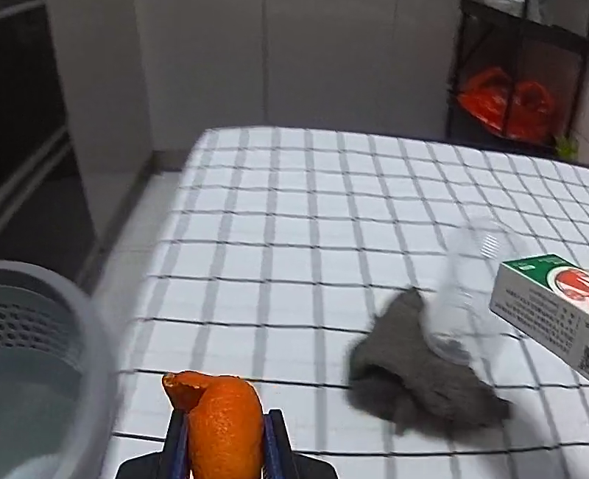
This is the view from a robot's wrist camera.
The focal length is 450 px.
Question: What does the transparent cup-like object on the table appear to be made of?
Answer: Clear plastic or glass

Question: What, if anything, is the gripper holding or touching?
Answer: The gripper is holding an orange object with a rounded body and a bent tip.

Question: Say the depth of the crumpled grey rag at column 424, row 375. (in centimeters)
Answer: 23.2

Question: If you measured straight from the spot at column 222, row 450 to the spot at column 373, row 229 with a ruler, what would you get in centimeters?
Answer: 33.0

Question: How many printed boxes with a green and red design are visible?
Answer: There is one such box.

